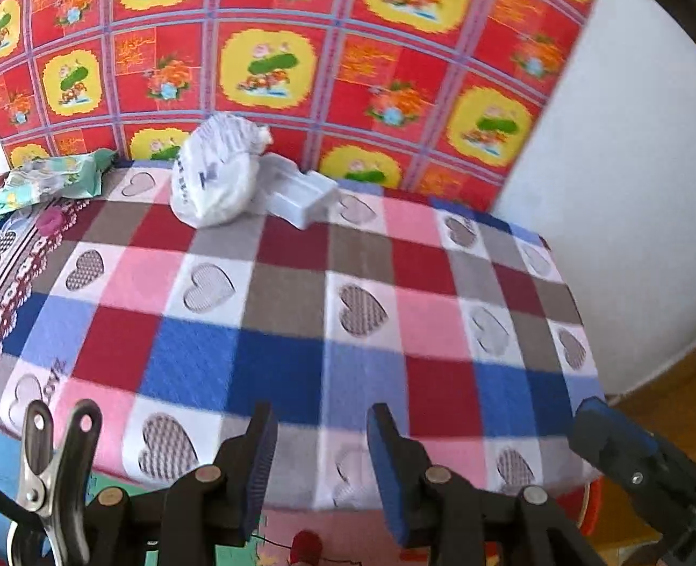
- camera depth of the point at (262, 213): 35.9 cm.
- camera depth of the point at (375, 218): 39.7 cm.
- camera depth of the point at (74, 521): 3.7 cm.
